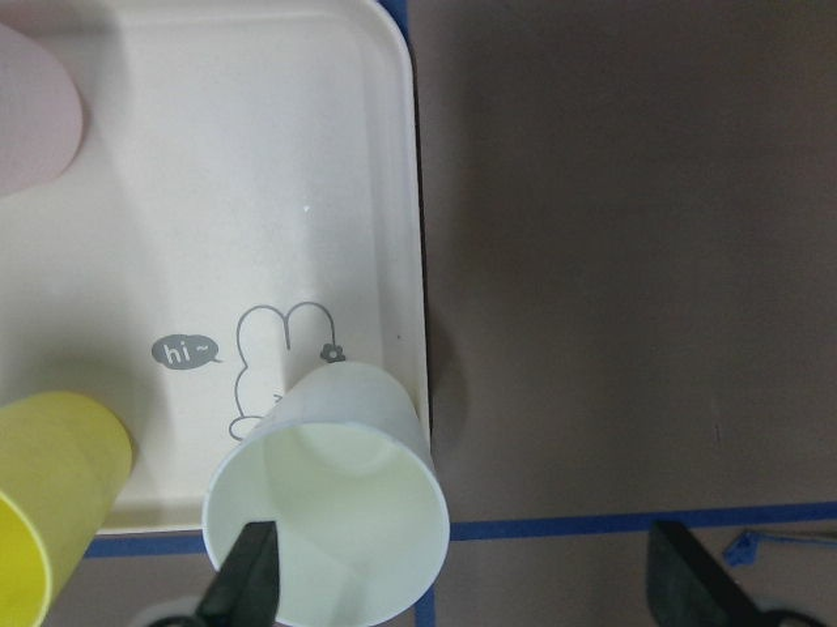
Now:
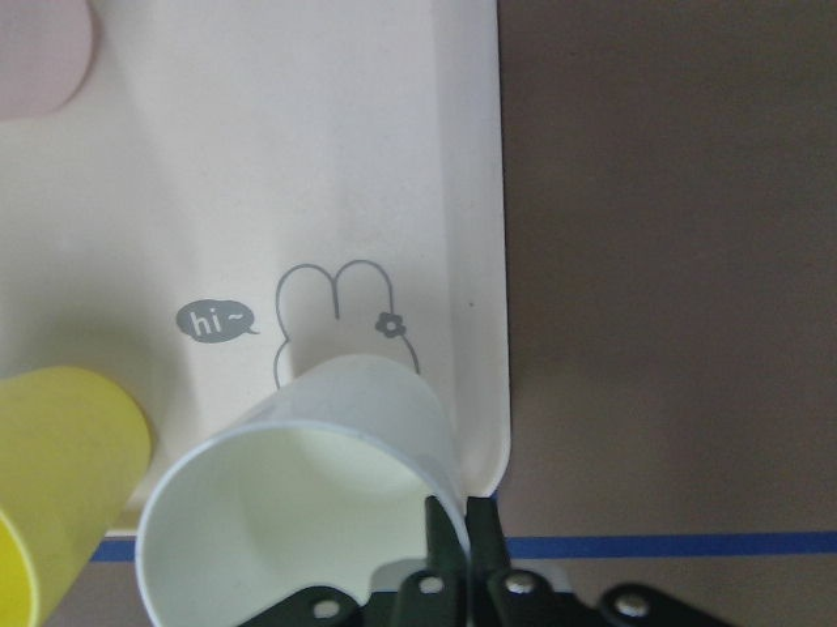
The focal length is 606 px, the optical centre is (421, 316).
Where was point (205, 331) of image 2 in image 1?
[176, 360]
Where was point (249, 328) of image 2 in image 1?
[213, 357]
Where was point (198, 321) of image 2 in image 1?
[170, 352]
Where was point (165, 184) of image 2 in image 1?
[143, 241]
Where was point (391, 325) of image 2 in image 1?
[333, 354]
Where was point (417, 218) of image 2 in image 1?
[354, 268]
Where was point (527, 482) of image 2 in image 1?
[449, 480]
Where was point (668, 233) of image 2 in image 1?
[554, 279]
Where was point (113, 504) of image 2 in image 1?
[103, 507]
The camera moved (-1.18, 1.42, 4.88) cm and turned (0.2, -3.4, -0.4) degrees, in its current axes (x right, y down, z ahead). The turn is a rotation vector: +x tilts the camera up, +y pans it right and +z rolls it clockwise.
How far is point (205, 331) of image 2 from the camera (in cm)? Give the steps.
Same point in image 1: (176, 360)
Lens distortion: small
With the camera's turn undone = (176, 360) rotated by (-0.2, 3.4, 0.4) degrees = (217, 360)
Parallax in y = 360 - 331 = 29 px
Pixels from centre = 360 - 316 = 44 px
Depth = (focal length · move down - pixels from centre · move ahead) / parallax = (606 · 1.42 - 44 · 4.88) / 29 = (860.52 - 214.72) / 29 = 645.8 / 29 = 22.3 cm
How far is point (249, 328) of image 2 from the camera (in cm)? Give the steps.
Same point in image 1: (213, 357)
Lens distortion: small
With the camera's turn undone = (213, 357) rotated by (-0.2, 3.4, 0.4) degrees = (252, 357)
Parallax in y = 357 - 328 = 29 px
Pixels from centre = 357 - 316 = 41 px
Depth = (focal length · move down - pixels from centre · move ahead) / parallax = (606 · 1.42 - 41 · 4.88) / 29 = (860.52 - 200.08) / 29 = 660.44 / 29 = 22.8 cm
